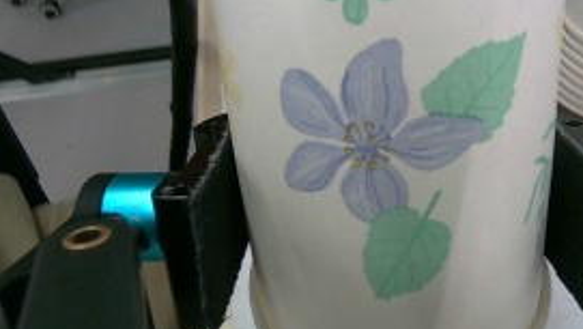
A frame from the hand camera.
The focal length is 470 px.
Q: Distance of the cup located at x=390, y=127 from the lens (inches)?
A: 2.7
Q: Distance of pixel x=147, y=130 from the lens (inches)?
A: 50.8
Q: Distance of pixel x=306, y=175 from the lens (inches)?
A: 3.0
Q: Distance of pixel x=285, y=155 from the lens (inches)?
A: 3.0
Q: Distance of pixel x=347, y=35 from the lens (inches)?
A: 2.6
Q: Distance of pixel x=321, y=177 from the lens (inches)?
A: 2.9
